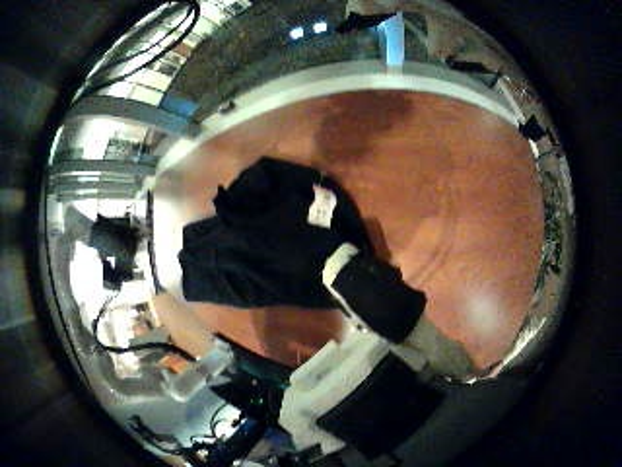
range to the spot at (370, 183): 0.21 meters
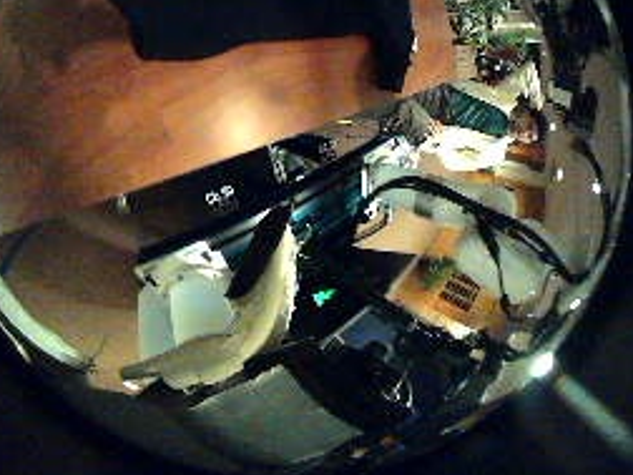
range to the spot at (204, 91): 0.12 meters
